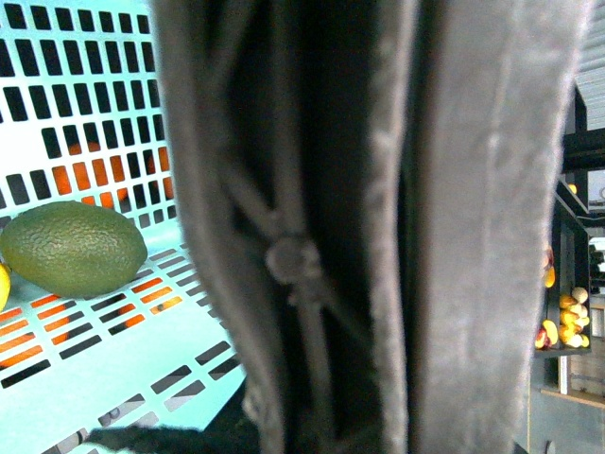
Q: how far away is the spot at [77, 130] from the spot at [37, 158]
(in cm) Reply in plain English.
A: Straight line: 3cm.
Q: I want to know how far the spot at [54, 255] is from the camera. (in cm) Reply in plain English.
A: Roughly 24cm.
Q: the depth at the spot at [16, 20], in cm? Reply in plain English.
A: About 22cm from the camera.
Q: How far is the spot at [77, 130] from where the picture was taken, in cm? Reply in plain English.
A: Estimated at 26cm.
